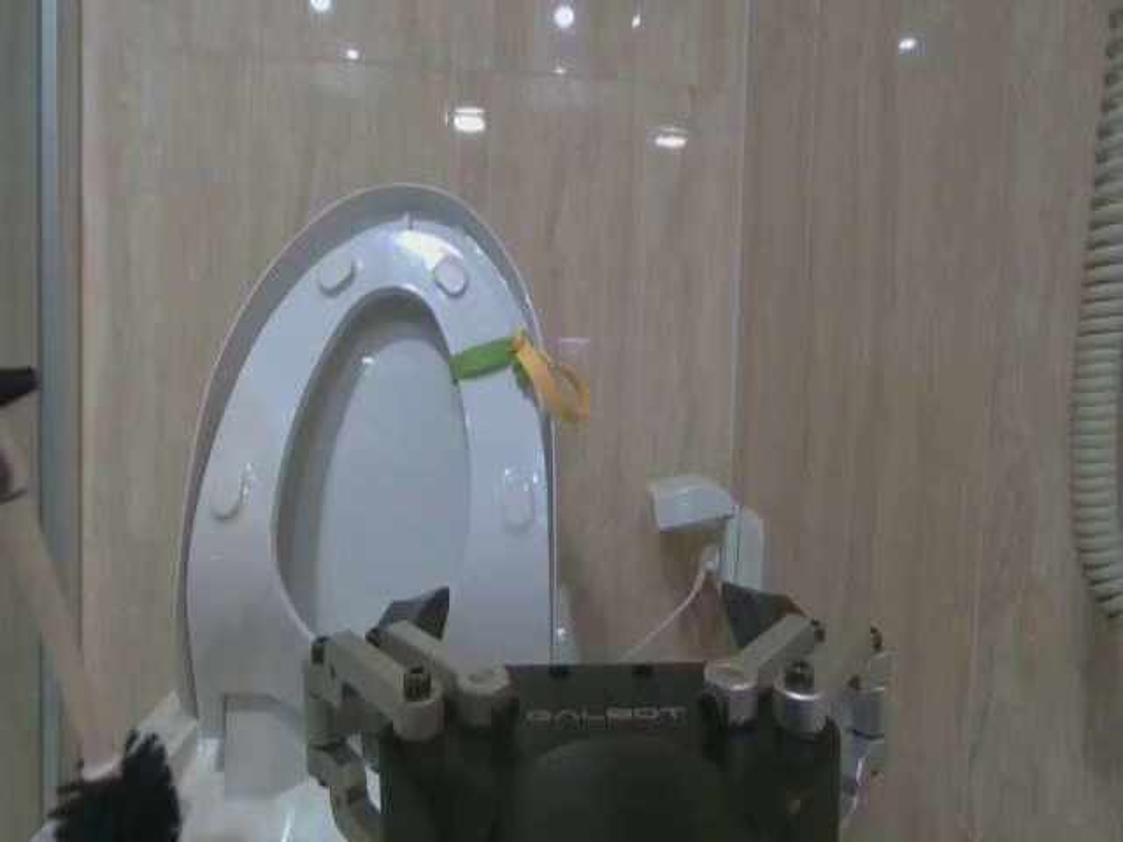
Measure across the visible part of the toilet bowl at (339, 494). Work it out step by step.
Physical size ≈ 38.5 cm
Edge pixels: (186, 503), (552, 482)
Size in the image = √((552 − 186)² + (503 − 482)²) = 367 px
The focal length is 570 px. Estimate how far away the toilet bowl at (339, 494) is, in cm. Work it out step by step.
Depth = focal length × physical size ÷ size in the image = 570 × 38.5 ÷ 367 = 59.8 cm
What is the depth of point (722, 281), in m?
0.908
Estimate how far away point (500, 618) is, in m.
0.533
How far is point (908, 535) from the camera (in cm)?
47.1
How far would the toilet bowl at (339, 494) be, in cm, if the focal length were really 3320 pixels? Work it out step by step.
Depth = focal length × physical size ÷ size in the image = 3320 × 38.5 ÷ 367 = 348.3 cm
